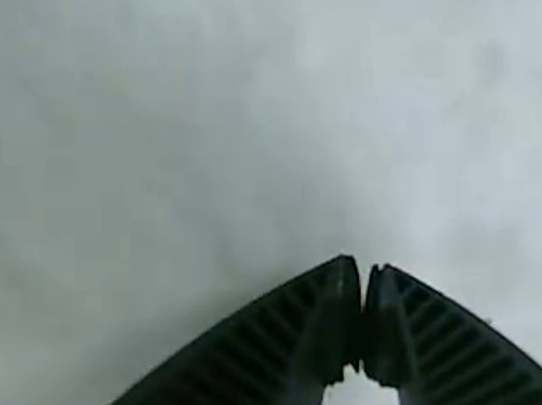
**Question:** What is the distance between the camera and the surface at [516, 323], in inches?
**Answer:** Its depth is about 6.3 inches.

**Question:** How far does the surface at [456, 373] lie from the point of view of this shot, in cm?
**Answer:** 10.0 centimeters or so.

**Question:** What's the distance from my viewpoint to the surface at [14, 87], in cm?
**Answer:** I'd say 14.5 centimeters.

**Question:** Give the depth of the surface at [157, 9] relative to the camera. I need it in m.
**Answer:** It's roughly 0.146 meters from the lens.

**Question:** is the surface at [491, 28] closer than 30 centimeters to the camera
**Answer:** yes

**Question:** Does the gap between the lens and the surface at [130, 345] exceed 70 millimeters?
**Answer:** yes

